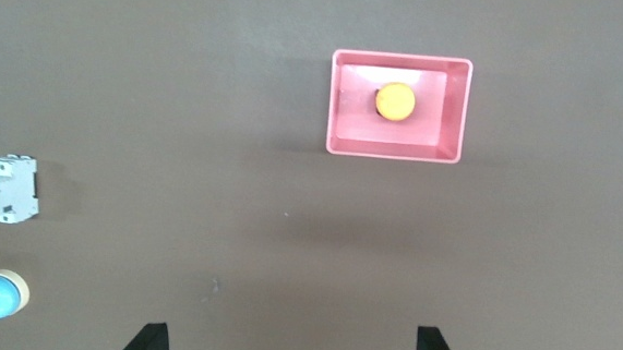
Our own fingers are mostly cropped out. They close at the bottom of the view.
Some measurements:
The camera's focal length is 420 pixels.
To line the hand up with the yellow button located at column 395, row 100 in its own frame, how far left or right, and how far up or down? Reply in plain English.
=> Aligning the claw with the yellow button located at column 395, row 100 in gripper coordinates takes 8.5 cm to the right and 11.2 cm up.
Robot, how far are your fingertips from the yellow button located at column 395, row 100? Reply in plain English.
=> Looks like 31.2 cm.
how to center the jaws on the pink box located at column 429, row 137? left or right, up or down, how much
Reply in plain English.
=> Correction is 14.3 cm to the right and 7.4 cm up.
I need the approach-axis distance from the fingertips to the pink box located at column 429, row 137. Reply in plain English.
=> 36.7 cm along the approach axis.
